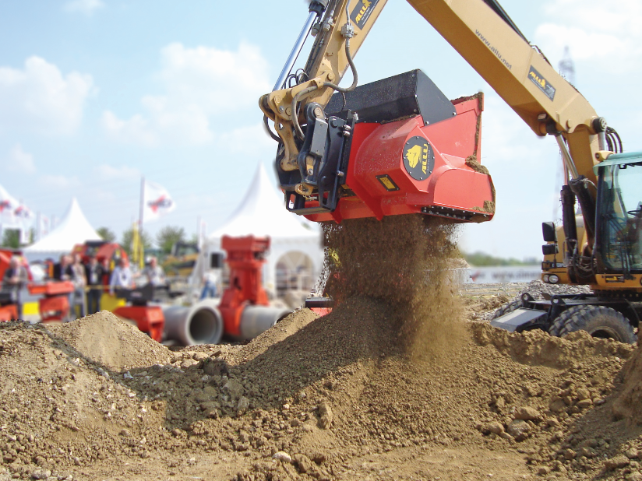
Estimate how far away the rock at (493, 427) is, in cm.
375.8
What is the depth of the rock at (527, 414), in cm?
377.0
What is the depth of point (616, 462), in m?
3.04
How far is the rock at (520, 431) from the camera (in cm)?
369.9
